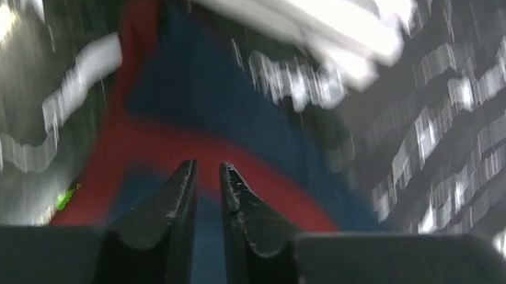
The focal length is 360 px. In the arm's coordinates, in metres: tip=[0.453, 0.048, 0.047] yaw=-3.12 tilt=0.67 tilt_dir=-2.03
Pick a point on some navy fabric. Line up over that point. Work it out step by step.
Navy fabric: at (194, 86)
Going straight down, the gripper lands at: (188, 149)
Gap right in the picture ≈ 0.004 m
Gap up in the picture ≈ 0.031 m
Picture right, in the arm's axes = (cos(yaw), sin(yaw)) = (cos(-3.12), sin(-3.12)) = (-1.000, -0.022)
Picture up, in the arm's axes = (-sin(yaw), cos(yaw)) = (0.022, -1.000)
Move = gap right * picture right + gap up * picture up = 0.004 * (-1.000, -0.022) + 0.031 * (0.022, -1.000) = (-0.003, -0.031) m
New position = tip + move = (0.453, 0.048) + (-0.003, -0.031) = (0.450, 0.017) m
Distance to move = sqrt((-0.003)^2 + (-0.031)^2) = 0.031 m
Lined up to begin with (within 0.02 m)? 0.031 >= 0.02, so no
